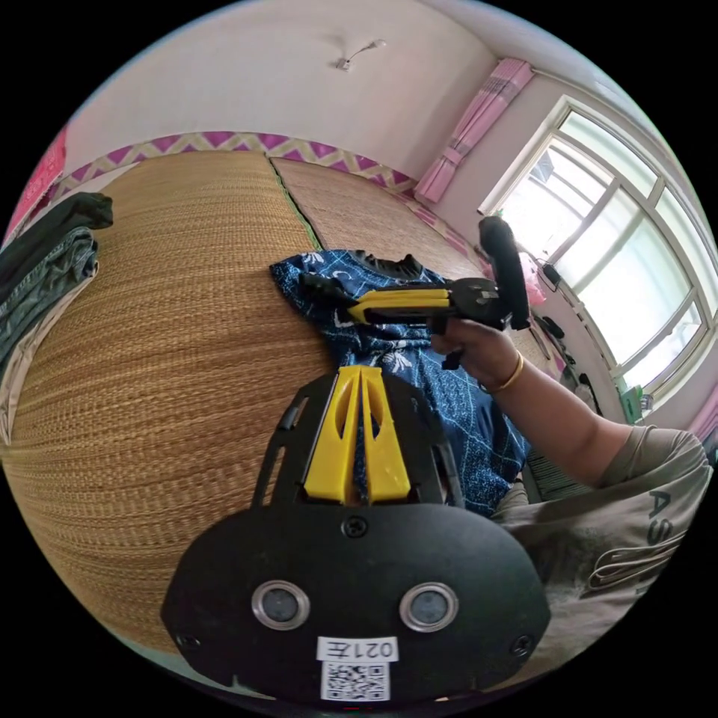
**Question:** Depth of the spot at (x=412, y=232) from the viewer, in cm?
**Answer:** 81.8 cm

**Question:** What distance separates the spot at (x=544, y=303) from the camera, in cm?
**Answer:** 109.5 cm

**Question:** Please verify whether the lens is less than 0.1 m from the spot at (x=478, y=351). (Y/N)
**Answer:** N

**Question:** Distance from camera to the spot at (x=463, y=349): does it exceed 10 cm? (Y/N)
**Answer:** Y

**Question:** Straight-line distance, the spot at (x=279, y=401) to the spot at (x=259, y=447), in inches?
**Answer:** 2.1 in

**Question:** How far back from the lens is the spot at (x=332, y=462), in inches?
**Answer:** 2.8 in

